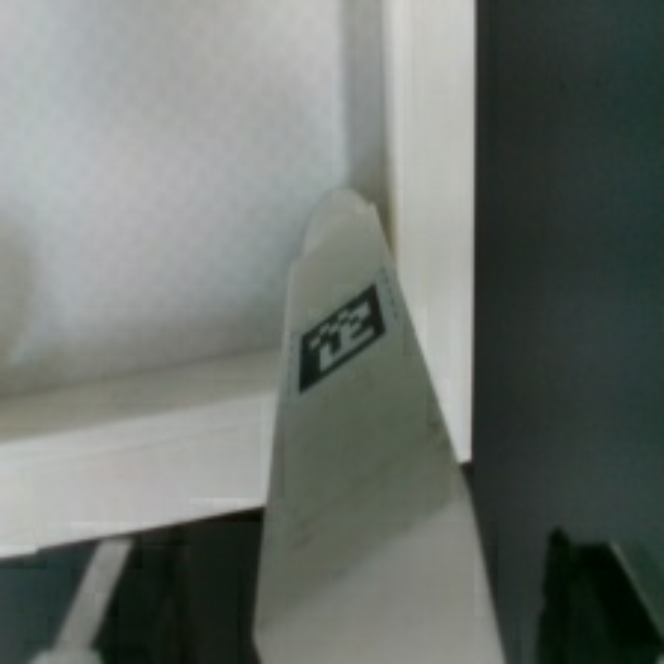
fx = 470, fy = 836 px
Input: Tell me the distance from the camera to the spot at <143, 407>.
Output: That's 17.9 cm.
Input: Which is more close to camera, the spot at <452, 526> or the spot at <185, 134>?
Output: The spot at <452, 526> is closer to the camera.
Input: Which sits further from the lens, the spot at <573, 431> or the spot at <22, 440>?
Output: the spot at <573, 431>
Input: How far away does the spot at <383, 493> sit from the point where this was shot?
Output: I'd say 6.8 cm.
